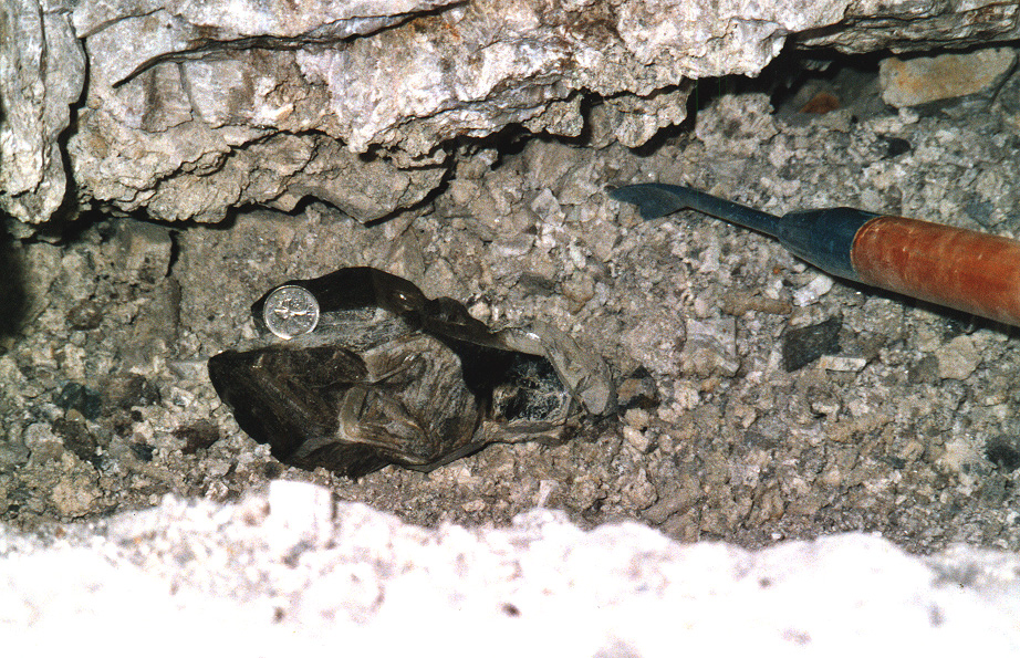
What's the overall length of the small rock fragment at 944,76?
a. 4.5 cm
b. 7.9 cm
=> a
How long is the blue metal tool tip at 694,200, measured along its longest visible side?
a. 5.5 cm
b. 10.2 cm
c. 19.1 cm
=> a
